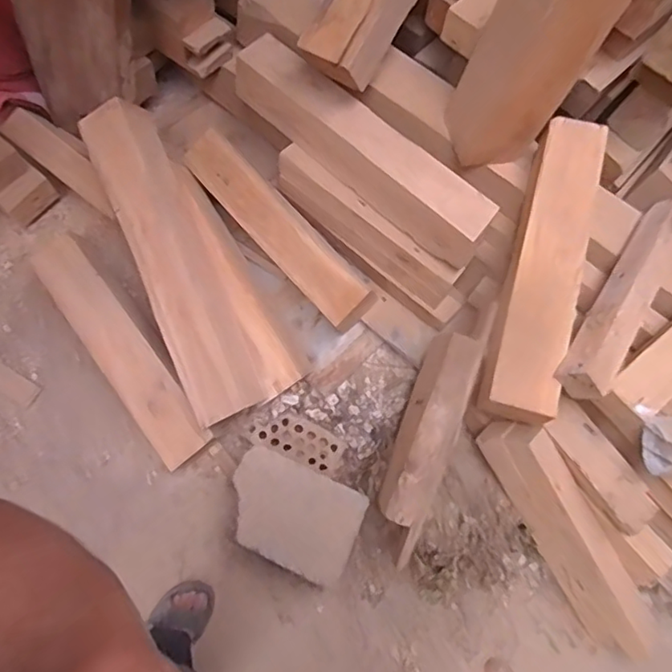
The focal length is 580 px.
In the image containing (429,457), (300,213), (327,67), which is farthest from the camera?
(300,213)

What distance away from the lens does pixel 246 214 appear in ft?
4.824

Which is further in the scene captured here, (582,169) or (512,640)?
(512,640)

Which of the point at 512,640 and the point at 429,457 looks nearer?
the point at 429,457

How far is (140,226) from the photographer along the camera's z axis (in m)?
1.320

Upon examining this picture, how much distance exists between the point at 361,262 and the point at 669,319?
2.325ft

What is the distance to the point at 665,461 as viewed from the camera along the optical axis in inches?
43.84

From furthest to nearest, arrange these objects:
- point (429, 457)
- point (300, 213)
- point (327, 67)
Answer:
point (300, 213), point (327, 67), point (429, 457)

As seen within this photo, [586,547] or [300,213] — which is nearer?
[586,547]

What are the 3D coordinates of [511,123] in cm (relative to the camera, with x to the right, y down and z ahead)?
(38.0, -46.4, 124.7)

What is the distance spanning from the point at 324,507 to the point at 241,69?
3.615 ft

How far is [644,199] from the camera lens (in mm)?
1426

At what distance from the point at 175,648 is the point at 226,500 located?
321 millimetres

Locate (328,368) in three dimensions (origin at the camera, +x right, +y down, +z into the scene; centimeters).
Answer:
(-2.0, 8.0, 150.3)

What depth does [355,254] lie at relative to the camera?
1499mm

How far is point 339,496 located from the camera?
1.261 m

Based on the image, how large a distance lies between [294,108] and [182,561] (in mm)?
1136

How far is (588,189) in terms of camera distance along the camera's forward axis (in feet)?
3.993

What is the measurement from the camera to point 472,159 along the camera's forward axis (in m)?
1.353

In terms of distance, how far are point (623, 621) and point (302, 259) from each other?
111.4 centimetres

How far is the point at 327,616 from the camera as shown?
4.518 feet

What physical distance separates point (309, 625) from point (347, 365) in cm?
60.1

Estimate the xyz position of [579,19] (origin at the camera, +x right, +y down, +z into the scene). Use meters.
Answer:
(0.427, -0.556, 0.996)
